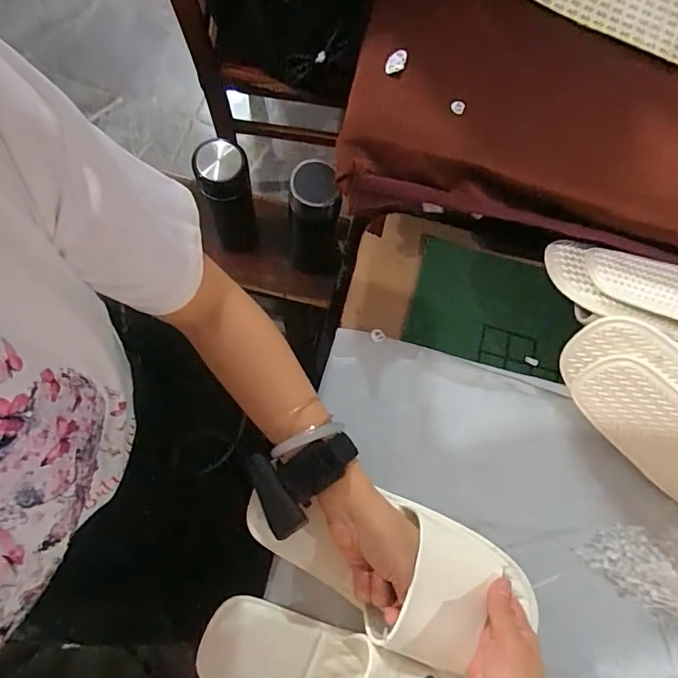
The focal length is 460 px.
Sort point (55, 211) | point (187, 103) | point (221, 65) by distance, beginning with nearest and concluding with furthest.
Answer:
point (55, 211) < point (221, 65) < point (187, 103)

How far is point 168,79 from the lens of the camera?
1329 mm

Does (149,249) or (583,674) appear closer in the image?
(149,249)

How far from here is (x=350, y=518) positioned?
0.358 m

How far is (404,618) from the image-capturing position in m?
0.361

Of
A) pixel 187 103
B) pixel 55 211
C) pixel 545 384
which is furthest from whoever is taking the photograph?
pixel 187 103

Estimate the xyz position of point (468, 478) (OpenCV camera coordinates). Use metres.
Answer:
(0.126, 0.135, 0.447)

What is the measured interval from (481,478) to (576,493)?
0.314 feet

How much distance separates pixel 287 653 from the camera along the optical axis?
1.286 ft

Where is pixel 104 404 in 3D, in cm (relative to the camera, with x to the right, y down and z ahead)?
(-15.9, 4.4, 31.0)

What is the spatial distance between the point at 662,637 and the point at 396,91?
22.43 inches

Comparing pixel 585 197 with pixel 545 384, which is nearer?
pixel 585 197

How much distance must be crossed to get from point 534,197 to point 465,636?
1.272ft

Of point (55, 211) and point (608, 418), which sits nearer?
point (55, 211)

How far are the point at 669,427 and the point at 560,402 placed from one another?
0.093m

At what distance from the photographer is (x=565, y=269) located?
447 millimetres

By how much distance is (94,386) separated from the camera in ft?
0.969

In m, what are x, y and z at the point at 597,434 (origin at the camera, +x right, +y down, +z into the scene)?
(0.265, 0.098, 0.471)

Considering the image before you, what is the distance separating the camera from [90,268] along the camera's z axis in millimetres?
267

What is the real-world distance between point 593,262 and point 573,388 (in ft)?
0.405

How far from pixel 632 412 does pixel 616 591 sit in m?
0.173

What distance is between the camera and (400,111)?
421 mm

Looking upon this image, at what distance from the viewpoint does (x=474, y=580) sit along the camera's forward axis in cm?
38.8
